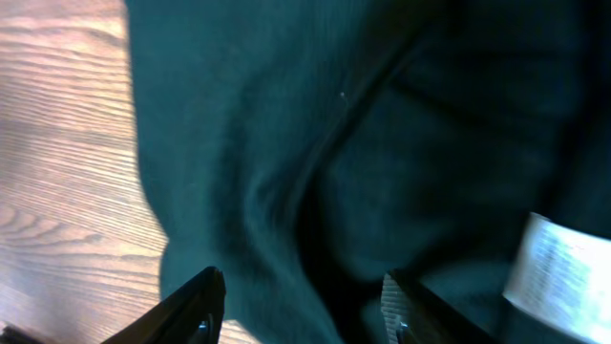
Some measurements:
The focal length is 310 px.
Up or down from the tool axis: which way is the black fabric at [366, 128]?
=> Up.
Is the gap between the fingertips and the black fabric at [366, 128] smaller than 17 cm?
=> Yes.
